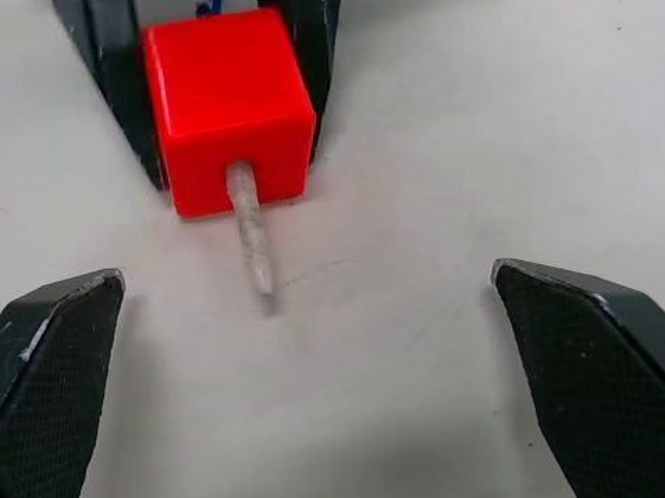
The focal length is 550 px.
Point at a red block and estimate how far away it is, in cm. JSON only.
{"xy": [231, 100], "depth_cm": 10.0}
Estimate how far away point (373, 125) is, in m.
0.126
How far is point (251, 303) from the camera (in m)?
0.109
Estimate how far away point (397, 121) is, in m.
0.126
